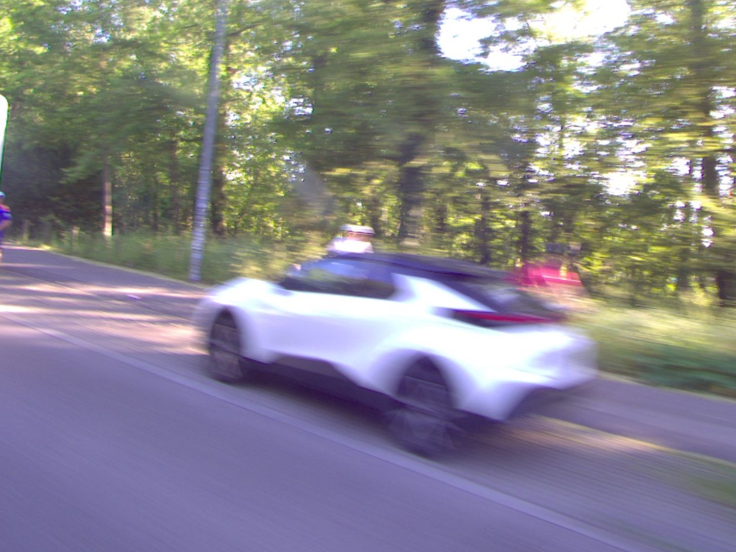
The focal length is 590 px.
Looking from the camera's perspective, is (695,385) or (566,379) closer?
(566,379)

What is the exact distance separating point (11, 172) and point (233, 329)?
3.42 m

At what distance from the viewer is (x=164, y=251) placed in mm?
16191

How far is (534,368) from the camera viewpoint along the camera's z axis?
4.49 metres

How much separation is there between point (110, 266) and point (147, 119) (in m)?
4.27

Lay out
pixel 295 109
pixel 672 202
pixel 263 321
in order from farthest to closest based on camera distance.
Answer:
pixel 672 202
pixel 295 109
pixel 263 321

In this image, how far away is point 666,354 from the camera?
315 inches

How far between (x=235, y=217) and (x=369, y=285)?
4460 cm

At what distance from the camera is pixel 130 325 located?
9.54 m

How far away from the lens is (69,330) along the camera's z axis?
8747mm

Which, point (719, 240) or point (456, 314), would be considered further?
point (719, 240)

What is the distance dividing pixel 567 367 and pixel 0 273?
655 centimetres

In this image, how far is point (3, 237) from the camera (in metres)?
7.48

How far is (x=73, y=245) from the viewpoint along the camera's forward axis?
20.2 metres

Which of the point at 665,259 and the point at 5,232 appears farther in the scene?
the point at 665,259

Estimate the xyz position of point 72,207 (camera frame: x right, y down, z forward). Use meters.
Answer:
(-11.93, -2.74, 25.80)

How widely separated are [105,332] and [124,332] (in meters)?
0.24

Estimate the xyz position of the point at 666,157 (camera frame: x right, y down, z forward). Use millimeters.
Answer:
(7679, -2929, 14232)

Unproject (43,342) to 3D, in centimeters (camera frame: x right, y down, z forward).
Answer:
(-395, 78, 785)

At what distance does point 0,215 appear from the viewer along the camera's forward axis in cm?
742

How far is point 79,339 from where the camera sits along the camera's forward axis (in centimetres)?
822

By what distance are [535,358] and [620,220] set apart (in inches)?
754

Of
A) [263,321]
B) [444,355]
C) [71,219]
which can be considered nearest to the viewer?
[444,355]
